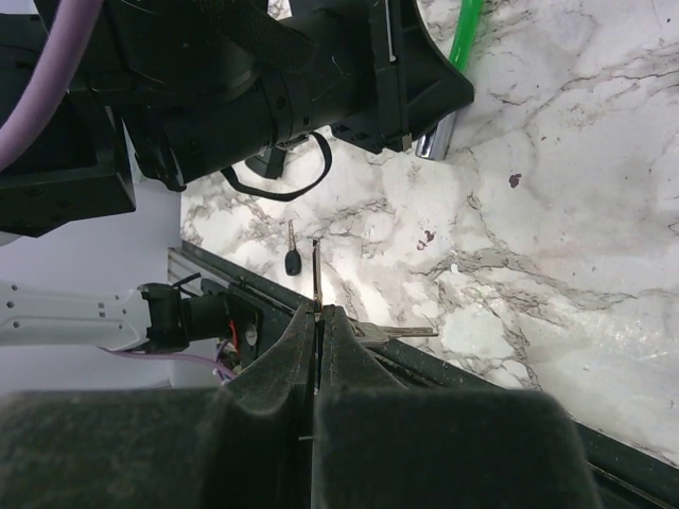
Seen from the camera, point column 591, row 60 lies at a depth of 9.1 inches.
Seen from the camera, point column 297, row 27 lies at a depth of 7.7 inches.
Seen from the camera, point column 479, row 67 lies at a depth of 11.3 inches.
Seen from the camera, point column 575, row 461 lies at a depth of 1.2 inches.
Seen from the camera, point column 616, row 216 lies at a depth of 8.9 inches.
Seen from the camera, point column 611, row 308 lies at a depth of 9.0 inches.
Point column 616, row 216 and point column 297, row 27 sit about 7.7 inches from each other.
